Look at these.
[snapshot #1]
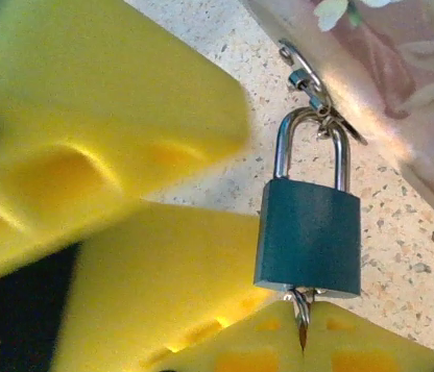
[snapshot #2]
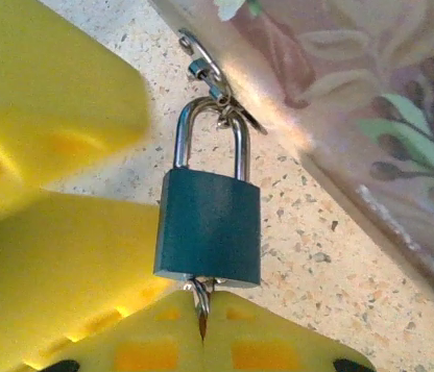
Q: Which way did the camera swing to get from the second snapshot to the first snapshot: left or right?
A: left
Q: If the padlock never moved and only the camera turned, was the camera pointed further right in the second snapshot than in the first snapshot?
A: yes
